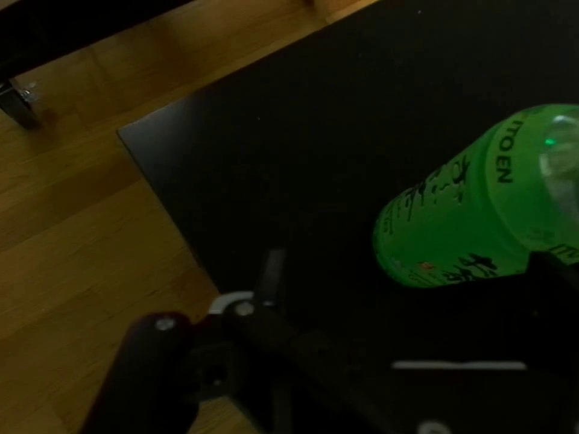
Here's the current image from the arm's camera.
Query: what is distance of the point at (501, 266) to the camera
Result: 187 millimetres
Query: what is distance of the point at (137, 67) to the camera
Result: 793 millimetres
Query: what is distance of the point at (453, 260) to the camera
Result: 213 millimetres
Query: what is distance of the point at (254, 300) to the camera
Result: 122 millimetres
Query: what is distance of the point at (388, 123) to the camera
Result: 337 millimetres
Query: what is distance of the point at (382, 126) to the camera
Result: 336 millimetres
